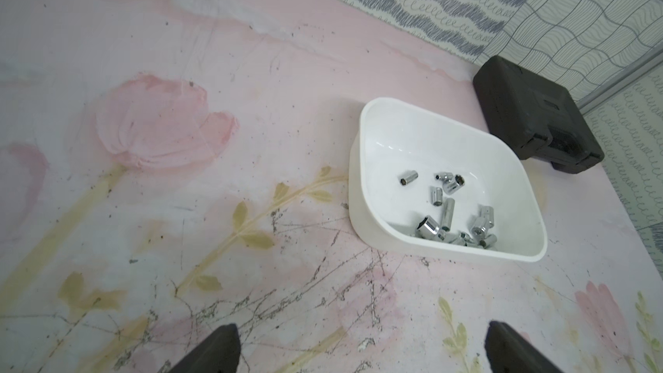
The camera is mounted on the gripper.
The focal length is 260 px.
aim check on the white storage box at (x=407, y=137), tolerance 5cm
=> no
Say whether the small socket at (x=410, y=174) is less than 61cm from the pincer tips.
=> yes
How far in front of the tool tip does the white storage box sit along the tool axis, ignoring sideways offset?
=> ~28.6cm
